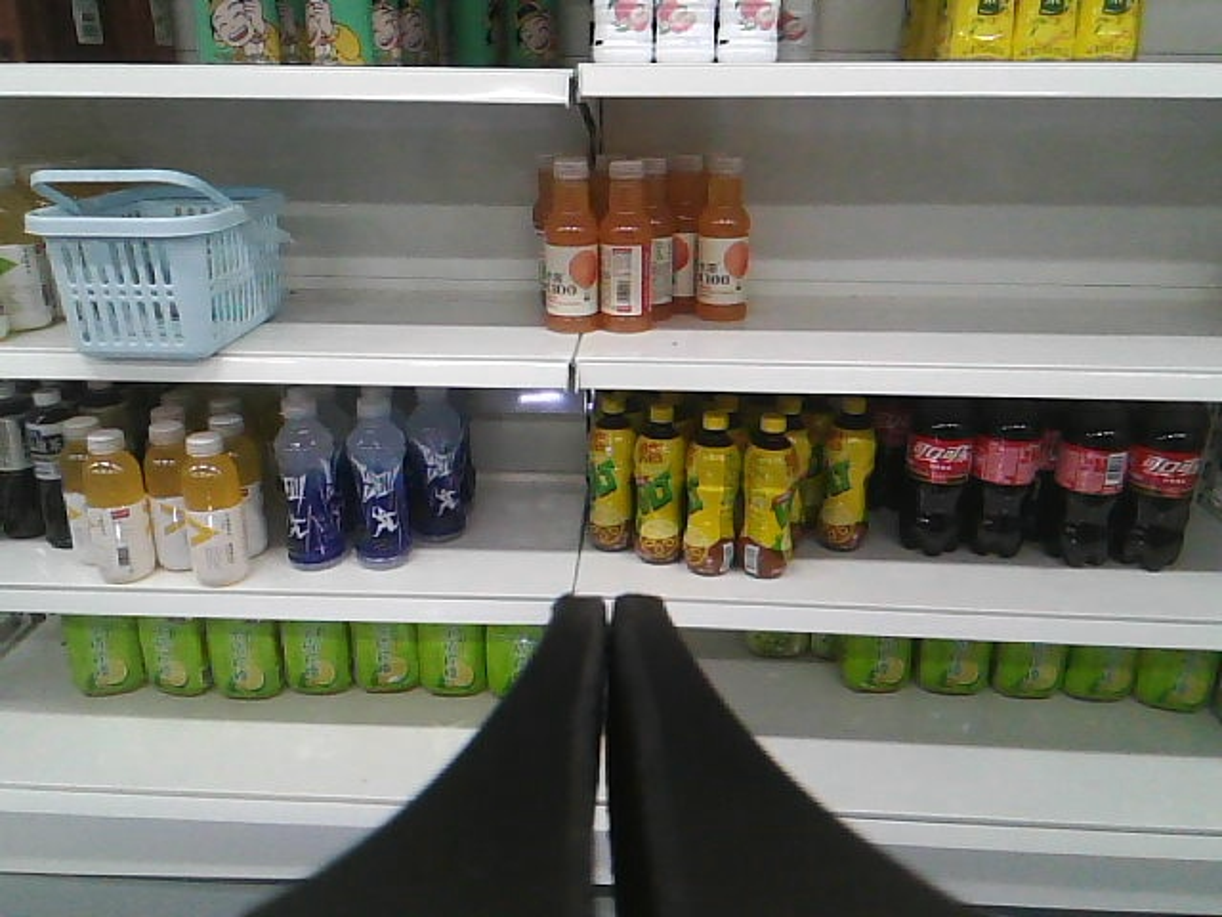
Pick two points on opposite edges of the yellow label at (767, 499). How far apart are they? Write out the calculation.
Physical span ≈ 11.8 cm
Endpoints: (765, 545), (771, 452)
Span in the image = √((771 - 765)² + (545 - 452)²) = 93 px
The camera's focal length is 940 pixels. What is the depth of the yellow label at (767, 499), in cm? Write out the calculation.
Distance from the camera = focal length · physical span / span in the image = 940 · 11.8 / 93 = 119.3 cm
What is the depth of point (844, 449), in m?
1.185
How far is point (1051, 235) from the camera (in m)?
1.270
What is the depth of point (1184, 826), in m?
1.127
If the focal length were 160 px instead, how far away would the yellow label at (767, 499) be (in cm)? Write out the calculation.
Distance from the camera = focal length · physical span / span in the image = 160 · 11.8 / 93 = 20.3 cm
